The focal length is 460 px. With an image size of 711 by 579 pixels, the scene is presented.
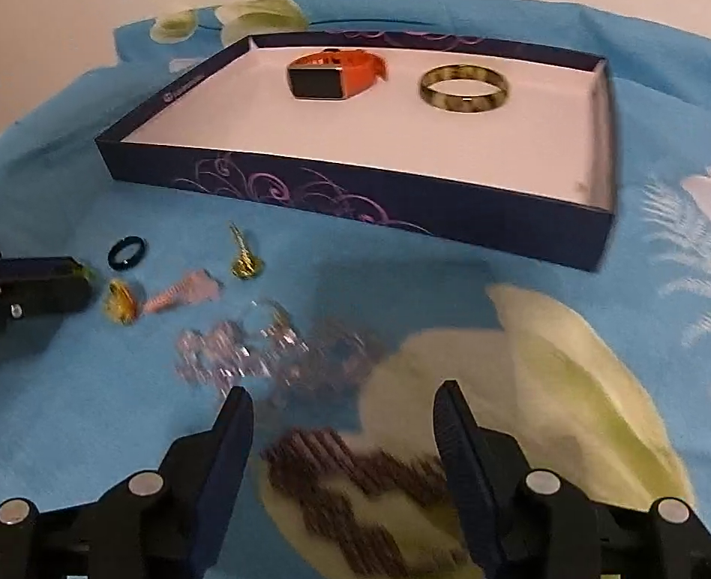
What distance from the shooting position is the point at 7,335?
0.623 ft

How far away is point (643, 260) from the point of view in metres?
0.172

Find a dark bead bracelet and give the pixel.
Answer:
[361, 485]

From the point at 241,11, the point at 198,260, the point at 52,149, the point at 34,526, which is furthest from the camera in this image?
the point at 241,11

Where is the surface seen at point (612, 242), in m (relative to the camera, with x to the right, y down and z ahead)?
(0.114, -0.020, 0.181)

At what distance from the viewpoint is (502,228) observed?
176 millimetres

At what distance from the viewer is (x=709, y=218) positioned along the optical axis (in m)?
0.181

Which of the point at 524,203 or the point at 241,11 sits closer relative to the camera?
the point at 524,203

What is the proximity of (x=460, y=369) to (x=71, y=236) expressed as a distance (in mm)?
230

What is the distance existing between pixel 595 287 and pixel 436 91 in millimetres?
167

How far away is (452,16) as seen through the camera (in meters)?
0.343

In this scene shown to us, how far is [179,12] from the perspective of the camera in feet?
1.540

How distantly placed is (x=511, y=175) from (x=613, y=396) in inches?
5.00

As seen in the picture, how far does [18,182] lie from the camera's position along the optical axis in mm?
304

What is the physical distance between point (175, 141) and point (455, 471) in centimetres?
28.6

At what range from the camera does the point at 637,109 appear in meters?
0.253

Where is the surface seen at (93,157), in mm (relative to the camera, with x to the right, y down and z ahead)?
(-202, -102, 304)

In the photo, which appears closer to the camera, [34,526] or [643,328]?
[34,526]
